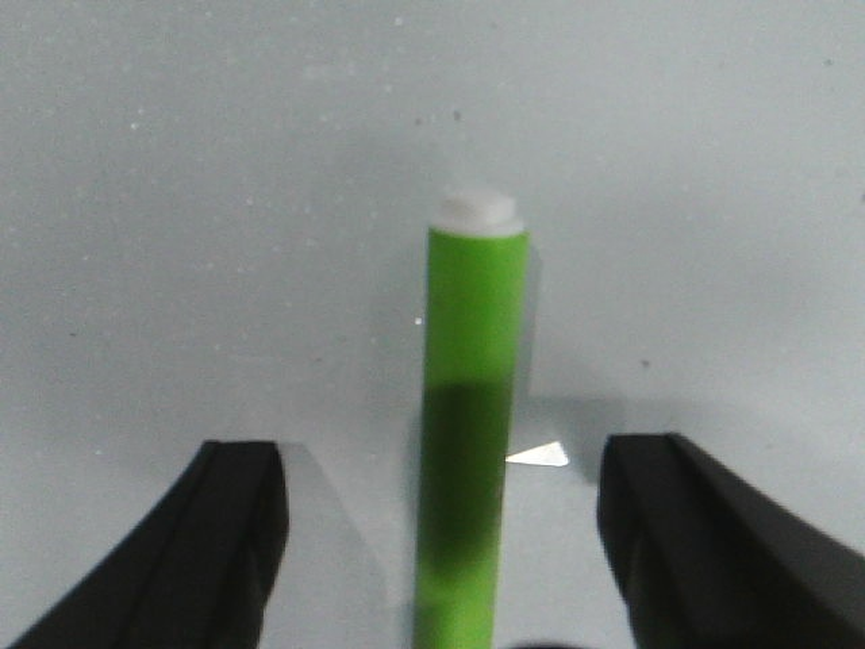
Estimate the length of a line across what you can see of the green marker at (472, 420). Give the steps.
Physical size ≈ 1.5 cm
Edges: (421, 419), (508, 422)
Apparent size = √((508 − 421)² + (422 − 419)²) = 87 px
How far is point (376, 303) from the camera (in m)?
0.115
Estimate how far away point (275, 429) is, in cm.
12.2
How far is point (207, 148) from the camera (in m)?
0.108
